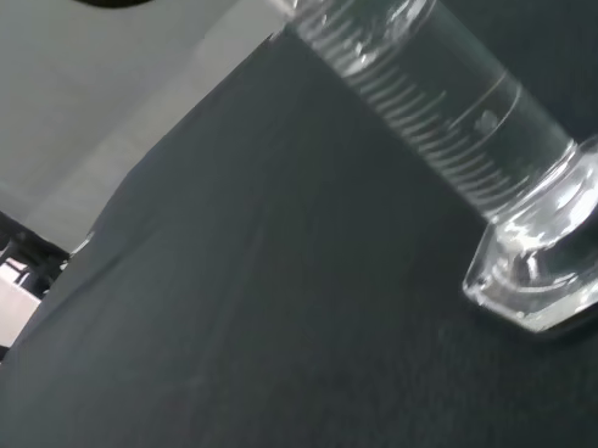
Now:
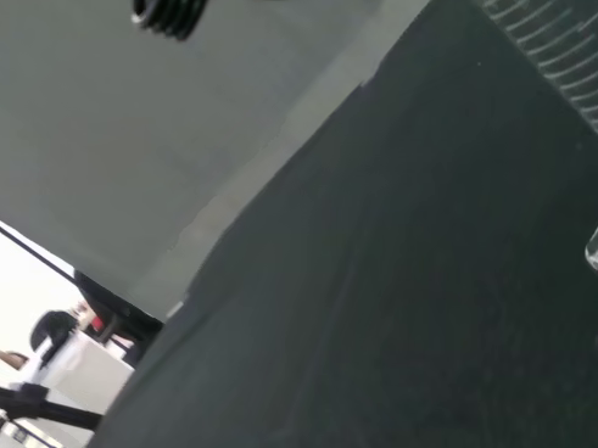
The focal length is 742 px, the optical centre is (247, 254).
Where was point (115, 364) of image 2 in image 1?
[10, 290]
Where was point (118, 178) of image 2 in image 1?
[17, 100]
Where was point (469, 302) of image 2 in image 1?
[349, 285]
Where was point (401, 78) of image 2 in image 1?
[306, 42]
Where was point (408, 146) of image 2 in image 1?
[309, 121]
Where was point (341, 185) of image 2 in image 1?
[247, 147]
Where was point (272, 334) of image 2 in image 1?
[180, 288]
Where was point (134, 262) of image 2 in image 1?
[33, 188]
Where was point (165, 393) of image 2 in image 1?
[74, 333]
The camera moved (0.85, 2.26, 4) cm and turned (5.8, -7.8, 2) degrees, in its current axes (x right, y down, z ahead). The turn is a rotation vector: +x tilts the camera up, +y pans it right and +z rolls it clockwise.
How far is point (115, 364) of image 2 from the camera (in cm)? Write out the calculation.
In image 1: (10, 290)
Lens distortion: small
With the camera's turn undone = (10, 290) rotated by (-5.8, 7.8, -2) degrees = (118, 370)
Shift in y = 370 - 364 = 6 px, too small to triangulate
Estimated depth ~ 277.8 cm
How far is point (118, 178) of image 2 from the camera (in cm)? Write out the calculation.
In image 1: (17, 100)
Lens distortion: small
With the camera's turn undone = (17, 100) rotated by (-5.8, 7.8, -2) degrees = (123, 187)
Shift in y = 187 - 178 = 9 px, too small to triangulate
Estimated depth ~ 203.7 cm
